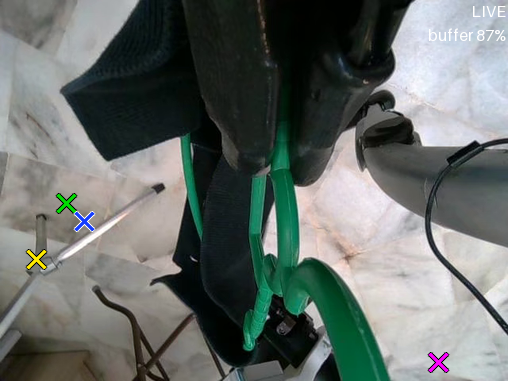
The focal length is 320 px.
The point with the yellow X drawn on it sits 81.9 centimeters from the camera.
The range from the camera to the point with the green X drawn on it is 104.4 centimeters.
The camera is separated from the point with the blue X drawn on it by 107.3 centimeters.
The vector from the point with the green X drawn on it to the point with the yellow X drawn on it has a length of 27.5 centimeters.
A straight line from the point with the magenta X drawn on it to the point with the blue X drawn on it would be 150.4 centimeters long.
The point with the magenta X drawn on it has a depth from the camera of 131.9 centimeters.
